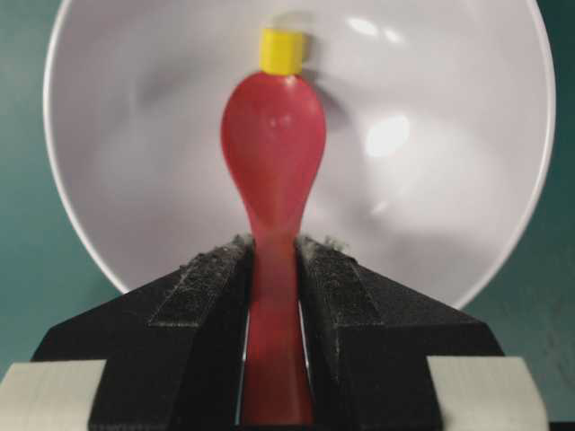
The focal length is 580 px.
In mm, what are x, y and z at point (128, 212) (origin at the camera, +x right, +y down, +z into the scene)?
(-53, -4, 200)

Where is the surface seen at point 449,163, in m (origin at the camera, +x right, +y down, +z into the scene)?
(0.058, -0.021, 0.205)

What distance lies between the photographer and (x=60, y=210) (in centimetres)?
26.1

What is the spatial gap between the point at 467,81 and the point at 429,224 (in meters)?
0.050

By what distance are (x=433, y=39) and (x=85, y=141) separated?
12.3 centimetres

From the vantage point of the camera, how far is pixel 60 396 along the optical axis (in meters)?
0.073

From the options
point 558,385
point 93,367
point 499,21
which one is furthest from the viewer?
point 558,385

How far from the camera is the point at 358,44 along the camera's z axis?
0.716 ft

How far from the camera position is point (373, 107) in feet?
0.732

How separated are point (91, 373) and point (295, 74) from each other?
150mm

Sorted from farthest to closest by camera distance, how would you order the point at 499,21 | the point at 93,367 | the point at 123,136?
the point at 123,136
the point at 499,21
the point at 93,367

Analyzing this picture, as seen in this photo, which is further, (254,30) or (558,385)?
(558,385)

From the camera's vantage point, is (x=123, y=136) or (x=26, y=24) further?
(x=26, y=24)

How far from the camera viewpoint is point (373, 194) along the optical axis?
223 mm

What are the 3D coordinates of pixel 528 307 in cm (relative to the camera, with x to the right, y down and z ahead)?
(10.1, 3.5, 24.1)

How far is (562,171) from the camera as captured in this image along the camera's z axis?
0.230 metres

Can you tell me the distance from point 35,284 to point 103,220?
10.0 centimetres

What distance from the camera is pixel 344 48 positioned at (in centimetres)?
22.0

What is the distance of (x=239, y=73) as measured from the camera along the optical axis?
8.70 inches

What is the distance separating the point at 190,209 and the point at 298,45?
71mm

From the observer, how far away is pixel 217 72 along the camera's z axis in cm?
21.9

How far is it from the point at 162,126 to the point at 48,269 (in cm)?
10.1
